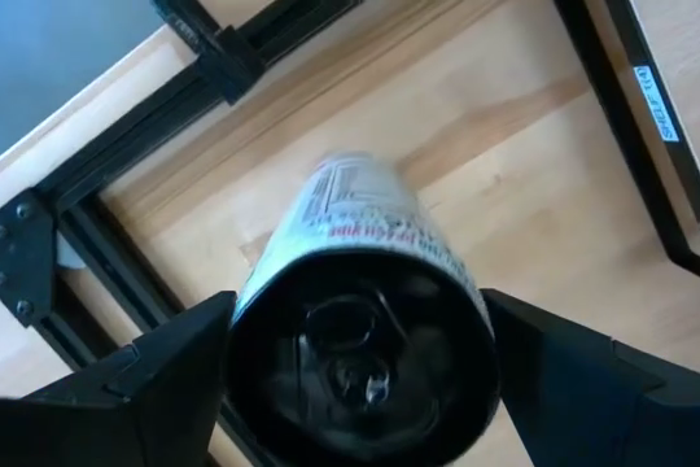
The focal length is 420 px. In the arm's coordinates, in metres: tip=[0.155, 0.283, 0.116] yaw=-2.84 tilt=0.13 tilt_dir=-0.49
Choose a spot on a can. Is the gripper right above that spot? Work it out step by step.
Can: pixel (363, 378)
Spot straight below the gripper: (360, 310)
Offset right in the image ≈ 0.001 m
Offset up in the image ≈ -0.001 m
Image right, in the arm's axes = (cos(yaw), sin(yaw)) = (cos(-2.84), sin(-2.84)) = (-0.955, -0.297)
Image up, in the arm's axes = (-sin(yaw), cos(yaw)) = (0.297, -0.955)
Move = offset right × image right + offset up × image up = 0.001 × (-0.955, -0.297) + (-0.001) × (0.297, -0.955) = (-0.001, 0.001) m
Target = tip + move = (0.155, 0.283) + (-0.001, 0.001) = (0.154, 0.284) m
Distance to move = √((-0.001)² + 0.001²) = 0.001 m
Lined up (within 0.02 m)? 0.001 < 0.02, so yes
